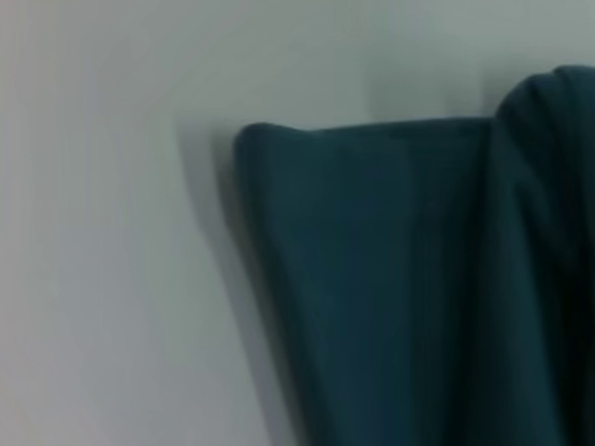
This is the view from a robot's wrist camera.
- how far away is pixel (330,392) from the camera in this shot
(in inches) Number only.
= 8.7
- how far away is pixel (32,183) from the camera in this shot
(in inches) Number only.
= 7.9
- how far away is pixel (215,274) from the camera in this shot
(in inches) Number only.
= 8.6
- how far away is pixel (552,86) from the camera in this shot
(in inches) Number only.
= 10.1
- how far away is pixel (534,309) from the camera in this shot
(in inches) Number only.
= 9.5
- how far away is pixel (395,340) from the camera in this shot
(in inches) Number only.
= 9.3
